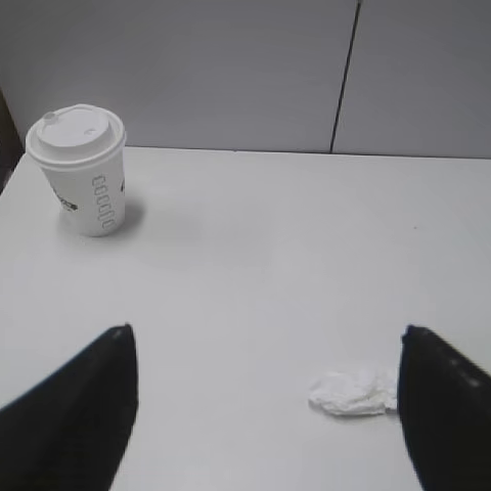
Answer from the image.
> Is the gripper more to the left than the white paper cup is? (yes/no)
No
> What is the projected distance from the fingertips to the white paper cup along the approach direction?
33.2 cm
